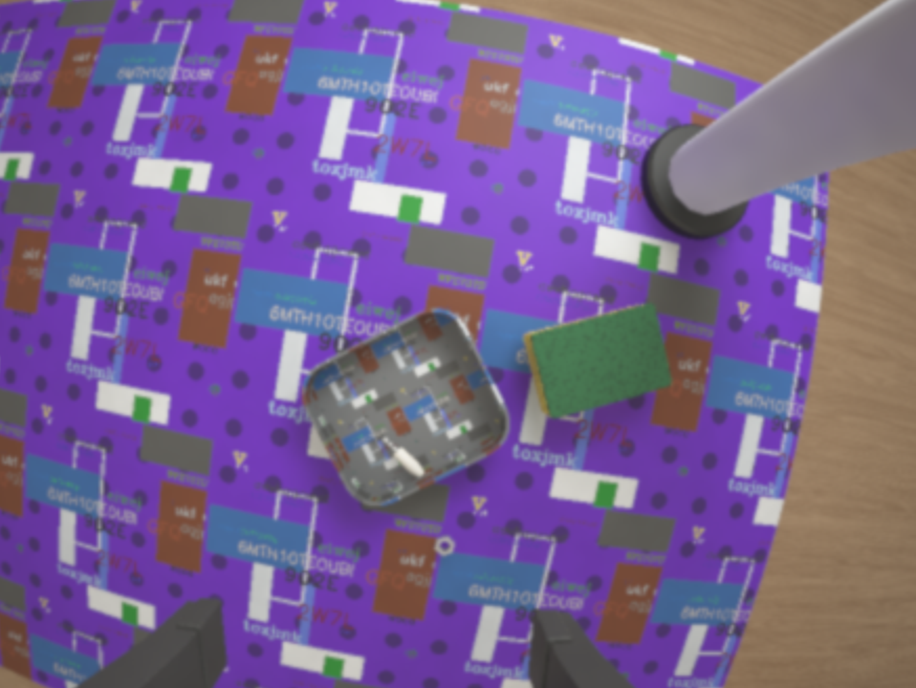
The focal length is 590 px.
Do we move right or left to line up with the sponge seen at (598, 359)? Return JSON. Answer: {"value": "right"}
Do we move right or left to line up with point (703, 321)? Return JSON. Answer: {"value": "right"}
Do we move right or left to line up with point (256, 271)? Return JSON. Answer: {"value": "left"}
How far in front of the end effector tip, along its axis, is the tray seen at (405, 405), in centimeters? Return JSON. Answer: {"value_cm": 28}
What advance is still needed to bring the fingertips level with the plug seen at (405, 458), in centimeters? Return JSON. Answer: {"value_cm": 27}
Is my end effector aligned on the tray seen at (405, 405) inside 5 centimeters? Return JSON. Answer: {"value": true}
